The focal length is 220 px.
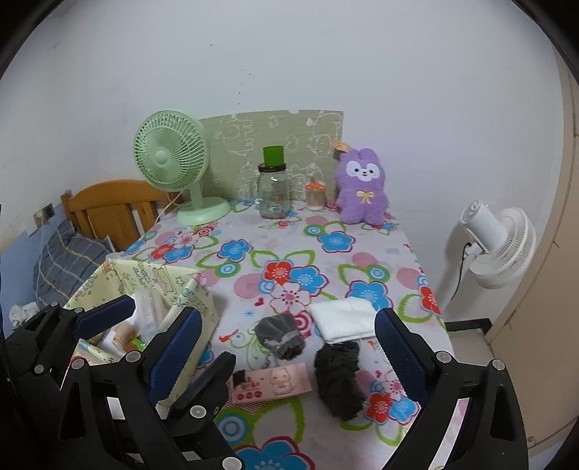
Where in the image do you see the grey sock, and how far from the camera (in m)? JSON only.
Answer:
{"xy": [280, 336], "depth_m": 0.248}

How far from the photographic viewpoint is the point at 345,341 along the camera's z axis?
249 millimetres

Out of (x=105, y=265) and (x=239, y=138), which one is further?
(x=239, y=138)

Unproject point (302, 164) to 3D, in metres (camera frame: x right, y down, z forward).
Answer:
(0.045, -0.252, 0.639)

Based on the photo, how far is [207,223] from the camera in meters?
0.59

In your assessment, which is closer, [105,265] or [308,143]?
[105,265]

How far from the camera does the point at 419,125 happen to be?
0.50 m

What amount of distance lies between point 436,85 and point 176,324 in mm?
785

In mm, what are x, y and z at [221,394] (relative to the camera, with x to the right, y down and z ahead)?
(-28, 63, 77)

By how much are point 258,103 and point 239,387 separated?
2.206ft

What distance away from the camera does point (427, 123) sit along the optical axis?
19.43 inches

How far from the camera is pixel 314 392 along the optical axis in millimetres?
219

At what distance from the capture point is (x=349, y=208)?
538 millimetres

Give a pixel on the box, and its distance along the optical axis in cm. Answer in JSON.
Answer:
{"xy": [188, 293], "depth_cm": 23.2}

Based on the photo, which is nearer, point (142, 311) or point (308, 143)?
point (142, 311)

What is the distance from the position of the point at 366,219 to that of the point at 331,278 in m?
0.23

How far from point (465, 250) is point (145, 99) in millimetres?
1195

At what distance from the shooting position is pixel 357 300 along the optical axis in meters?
0.30

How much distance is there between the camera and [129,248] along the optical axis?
0.50 metres
